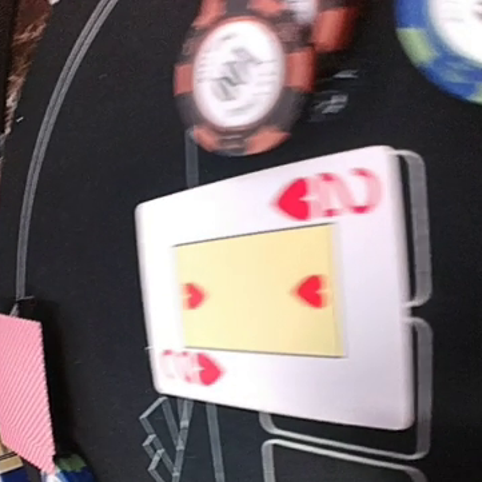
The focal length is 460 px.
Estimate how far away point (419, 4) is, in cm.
6.9
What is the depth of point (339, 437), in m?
0.109
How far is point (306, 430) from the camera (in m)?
0.115
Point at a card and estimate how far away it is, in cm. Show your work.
Pixel: (275, 273)
Edges: (265, 170), (288, 414)
Apparent size = √((288 − 265)² + (414 − 170)²) = 245 px
Physical size ≈ 6.3 cm
Depth = focal length × physical size ÷ apparent size = 460 × 6.3 ÷ 245 = 11.8 cm
